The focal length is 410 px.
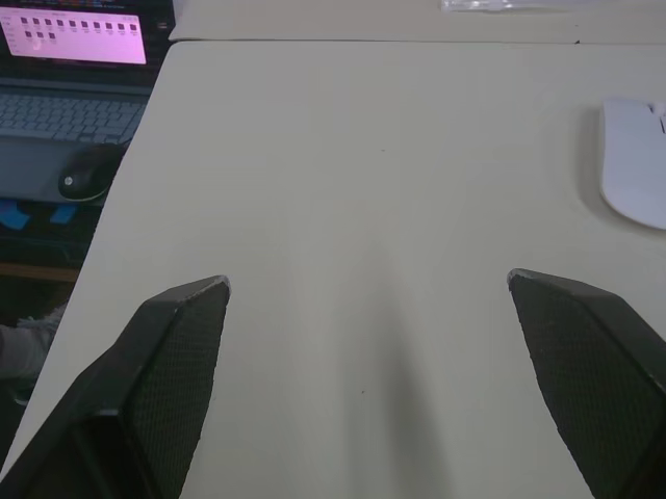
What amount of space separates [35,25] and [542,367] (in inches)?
29.48

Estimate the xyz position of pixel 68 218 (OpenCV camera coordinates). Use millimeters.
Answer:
(-291, -33, 445)

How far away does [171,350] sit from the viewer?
0.219 ft

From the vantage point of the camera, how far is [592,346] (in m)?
0.070

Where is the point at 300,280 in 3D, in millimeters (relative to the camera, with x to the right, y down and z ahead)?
(-14, 13, 175)

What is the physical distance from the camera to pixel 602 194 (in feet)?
0.679

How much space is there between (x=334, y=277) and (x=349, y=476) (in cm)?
7.6

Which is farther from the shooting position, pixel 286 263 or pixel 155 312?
pixel 286 263

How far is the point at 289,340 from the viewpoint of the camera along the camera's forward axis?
0.159m

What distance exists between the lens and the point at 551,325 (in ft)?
0.272

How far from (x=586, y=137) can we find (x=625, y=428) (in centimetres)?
22.8

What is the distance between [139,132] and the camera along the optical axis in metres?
0.248

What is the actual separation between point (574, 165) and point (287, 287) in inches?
6.80

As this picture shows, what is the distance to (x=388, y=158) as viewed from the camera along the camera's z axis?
22.6cm

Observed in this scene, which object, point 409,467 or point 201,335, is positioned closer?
point 201,335

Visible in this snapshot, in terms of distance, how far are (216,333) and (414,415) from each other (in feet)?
0.282

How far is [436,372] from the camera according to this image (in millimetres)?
150

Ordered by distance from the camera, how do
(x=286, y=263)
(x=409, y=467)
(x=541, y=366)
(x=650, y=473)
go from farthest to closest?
(x=286, y=263), (x=409, y=467), (x=541, y=366), (x=650, y=473)

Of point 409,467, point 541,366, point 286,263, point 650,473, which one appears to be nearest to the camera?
point 650,473

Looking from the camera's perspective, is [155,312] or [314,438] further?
[314,438]

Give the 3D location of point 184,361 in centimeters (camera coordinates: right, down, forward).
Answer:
(-2.6, 2.0, 7.1)

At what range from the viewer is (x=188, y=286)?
9.0cm

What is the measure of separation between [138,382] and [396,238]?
5.64 inches
